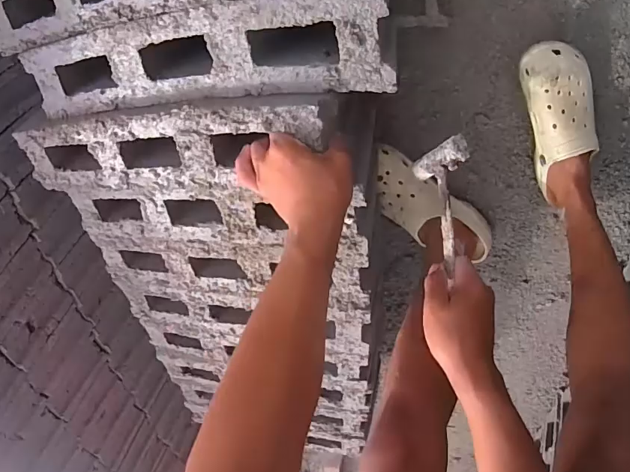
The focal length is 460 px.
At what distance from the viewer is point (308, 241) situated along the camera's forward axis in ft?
1.19

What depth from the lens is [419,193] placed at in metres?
0.69

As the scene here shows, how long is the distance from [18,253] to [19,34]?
46.6 centimetres

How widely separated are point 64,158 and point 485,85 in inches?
22.84

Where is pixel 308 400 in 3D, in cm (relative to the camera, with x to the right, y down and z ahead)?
(-0.2, 11.4, 30.8)

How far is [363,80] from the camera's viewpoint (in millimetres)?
391

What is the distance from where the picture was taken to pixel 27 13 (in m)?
0.40

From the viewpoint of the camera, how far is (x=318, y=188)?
0.39m

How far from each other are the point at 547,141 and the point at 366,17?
0.34 m

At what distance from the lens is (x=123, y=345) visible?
3.546 ft

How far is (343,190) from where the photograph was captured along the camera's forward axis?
0.41 metres

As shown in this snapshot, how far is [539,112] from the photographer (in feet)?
1.77

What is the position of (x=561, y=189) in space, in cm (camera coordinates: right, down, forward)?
(34.9, -7.0, 57.4)

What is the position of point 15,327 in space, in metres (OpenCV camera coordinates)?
(-0.559, 0.170, 0.721)

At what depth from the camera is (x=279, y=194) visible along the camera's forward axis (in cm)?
41.2

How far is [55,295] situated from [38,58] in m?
0.57

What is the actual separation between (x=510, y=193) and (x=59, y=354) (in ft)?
3.05
